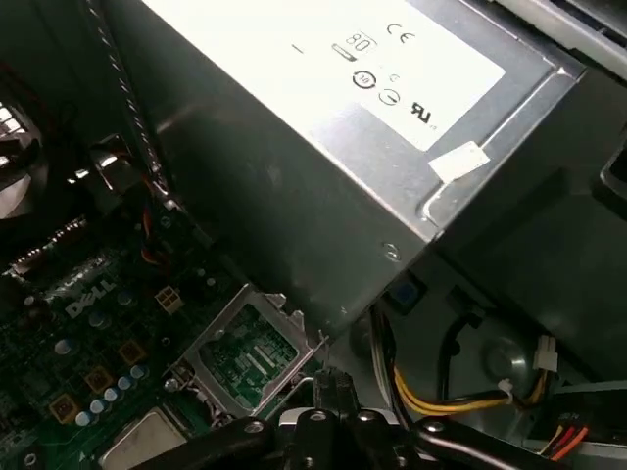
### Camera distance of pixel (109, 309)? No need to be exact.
8 inches

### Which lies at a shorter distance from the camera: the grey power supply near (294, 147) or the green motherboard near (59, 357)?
the grey power supply

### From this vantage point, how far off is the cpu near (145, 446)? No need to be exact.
7 inches

